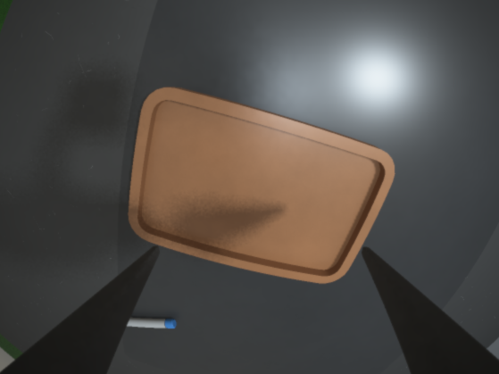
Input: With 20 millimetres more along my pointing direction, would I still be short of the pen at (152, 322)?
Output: yes
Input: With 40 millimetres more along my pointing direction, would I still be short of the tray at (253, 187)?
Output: yes
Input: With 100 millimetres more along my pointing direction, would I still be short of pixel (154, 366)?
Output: no
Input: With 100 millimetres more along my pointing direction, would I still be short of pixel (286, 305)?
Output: no
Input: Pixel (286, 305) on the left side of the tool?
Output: no
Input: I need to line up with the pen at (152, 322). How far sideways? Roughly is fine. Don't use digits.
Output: left by one hundred millimetres
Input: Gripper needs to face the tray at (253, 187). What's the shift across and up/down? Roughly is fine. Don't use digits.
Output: left by five millimetres, then up by eight millimetres
